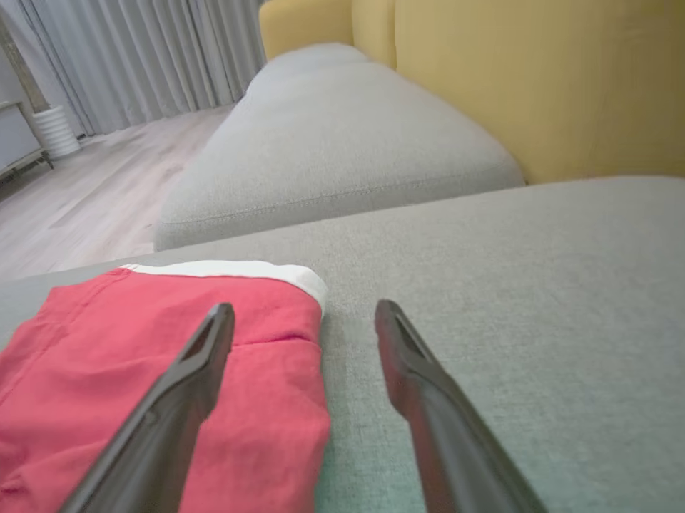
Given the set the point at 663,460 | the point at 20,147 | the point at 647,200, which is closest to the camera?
the point at 663,460

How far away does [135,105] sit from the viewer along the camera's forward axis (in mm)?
3223

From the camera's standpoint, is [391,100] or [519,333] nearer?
[519,333]

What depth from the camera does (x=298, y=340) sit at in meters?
0.16

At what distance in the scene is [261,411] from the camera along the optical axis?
0.13 metres

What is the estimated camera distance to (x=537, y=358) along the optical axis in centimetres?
18.0

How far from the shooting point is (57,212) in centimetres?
160.8

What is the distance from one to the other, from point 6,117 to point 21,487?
3004mm

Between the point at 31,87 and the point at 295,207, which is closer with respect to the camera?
the point at 295,207

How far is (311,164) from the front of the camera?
53.2 cm

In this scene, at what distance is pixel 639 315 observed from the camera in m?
0.20

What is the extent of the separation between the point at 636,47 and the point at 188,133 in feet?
8.82

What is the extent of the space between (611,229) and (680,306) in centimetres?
8.9

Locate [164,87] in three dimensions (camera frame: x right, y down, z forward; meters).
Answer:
(-1.645, -1.574, 3.186)

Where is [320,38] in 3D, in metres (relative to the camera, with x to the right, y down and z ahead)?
(-0.152, -1.407, 2.374)

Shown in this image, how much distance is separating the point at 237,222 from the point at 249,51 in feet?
10.66

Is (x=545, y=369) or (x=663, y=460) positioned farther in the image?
(x=545, y=369)

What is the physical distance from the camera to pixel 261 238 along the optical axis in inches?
13.24

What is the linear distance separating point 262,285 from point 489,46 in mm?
631

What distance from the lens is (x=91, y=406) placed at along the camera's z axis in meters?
0.12

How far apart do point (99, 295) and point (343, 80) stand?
3.187ft

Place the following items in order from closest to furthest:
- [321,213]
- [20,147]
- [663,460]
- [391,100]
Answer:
[663,460], [321,213], [391,100], [20,147]

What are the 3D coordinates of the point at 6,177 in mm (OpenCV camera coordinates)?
(-2499, -611, 2336)
